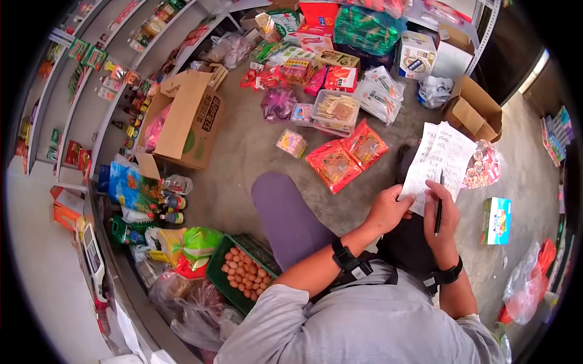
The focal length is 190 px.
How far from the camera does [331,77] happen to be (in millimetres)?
895

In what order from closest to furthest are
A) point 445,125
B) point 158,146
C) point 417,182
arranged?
1. point 445,125
2. point 417,182
3. point 158,146

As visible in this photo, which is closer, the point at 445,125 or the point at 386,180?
the point at 445,125

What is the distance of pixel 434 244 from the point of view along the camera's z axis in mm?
273

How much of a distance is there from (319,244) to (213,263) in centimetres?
76.8

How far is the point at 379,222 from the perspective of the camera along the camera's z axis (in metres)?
0.34

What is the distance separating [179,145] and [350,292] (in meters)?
1.01

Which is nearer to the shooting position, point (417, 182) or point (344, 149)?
point (417, 182)

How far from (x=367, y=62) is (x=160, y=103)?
1448mm

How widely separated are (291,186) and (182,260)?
878 mm

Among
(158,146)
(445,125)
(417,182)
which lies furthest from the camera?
(158,146)

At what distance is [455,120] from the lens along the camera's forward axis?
644 mm

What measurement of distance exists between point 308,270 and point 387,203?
207 mm

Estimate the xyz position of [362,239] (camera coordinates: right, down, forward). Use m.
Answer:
(0.137, 0.103, 0.343)

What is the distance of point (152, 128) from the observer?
3.163 feet

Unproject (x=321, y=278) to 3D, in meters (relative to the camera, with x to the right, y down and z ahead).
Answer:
(0.057, 0.186, 0.346)

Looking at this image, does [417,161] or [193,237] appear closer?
[417,161]

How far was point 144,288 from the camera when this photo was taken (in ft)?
3.60

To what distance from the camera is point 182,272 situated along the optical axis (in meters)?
0.88

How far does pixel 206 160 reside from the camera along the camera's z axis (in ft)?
4.05

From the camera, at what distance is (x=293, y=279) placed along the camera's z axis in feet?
1.14

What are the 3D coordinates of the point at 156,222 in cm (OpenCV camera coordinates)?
(-107.5, 27.4, 117.0)

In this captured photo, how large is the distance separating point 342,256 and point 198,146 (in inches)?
44.19
